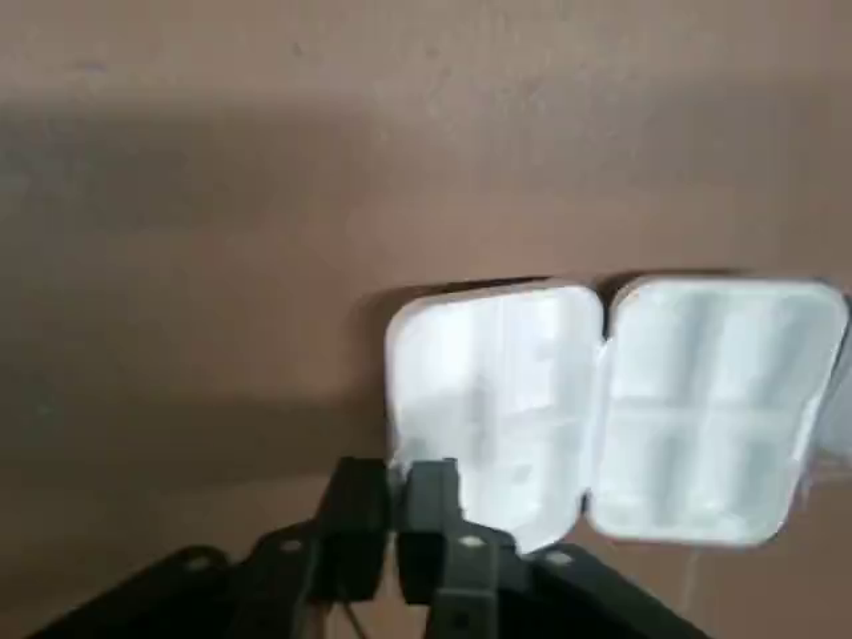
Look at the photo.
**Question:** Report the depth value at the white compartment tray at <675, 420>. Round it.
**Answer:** Around 19 cm.

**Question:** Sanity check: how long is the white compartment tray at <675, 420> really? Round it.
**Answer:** close to 15 cm

